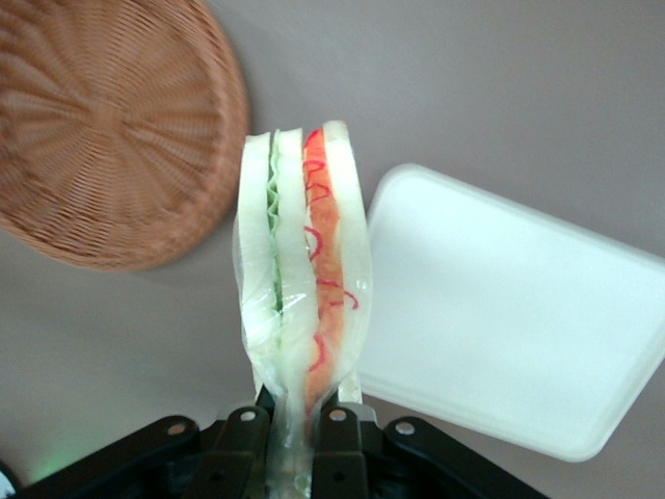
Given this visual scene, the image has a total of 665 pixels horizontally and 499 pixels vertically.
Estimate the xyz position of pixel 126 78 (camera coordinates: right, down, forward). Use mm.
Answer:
(-203, -171, 388)

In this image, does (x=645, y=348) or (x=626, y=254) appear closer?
(x=626, y=254)

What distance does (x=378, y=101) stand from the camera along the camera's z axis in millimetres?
403

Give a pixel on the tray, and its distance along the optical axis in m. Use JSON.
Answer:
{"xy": [499, 323], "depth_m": 0.465}

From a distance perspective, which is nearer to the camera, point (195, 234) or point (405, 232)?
point (195, 234)

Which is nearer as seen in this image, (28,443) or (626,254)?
(626,254)

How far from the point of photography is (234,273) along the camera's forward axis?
45.3 cm

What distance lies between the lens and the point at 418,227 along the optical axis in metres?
0.435

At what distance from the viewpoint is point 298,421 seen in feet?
0.403

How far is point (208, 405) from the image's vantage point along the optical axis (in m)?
0.506

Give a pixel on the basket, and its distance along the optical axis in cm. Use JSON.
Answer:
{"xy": [105, 125], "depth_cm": 40.0}

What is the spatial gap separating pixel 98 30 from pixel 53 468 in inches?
21.43

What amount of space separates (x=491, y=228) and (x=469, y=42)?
7.36 inches

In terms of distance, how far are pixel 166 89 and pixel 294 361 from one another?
1.184 feet

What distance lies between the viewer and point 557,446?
509mm

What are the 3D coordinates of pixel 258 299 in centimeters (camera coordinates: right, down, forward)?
(-2.5, 1.4, 12.9)

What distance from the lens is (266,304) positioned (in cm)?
12.8

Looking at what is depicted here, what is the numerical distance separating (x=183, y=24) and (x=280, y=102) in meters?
0.107

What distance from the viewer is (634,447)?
507mm
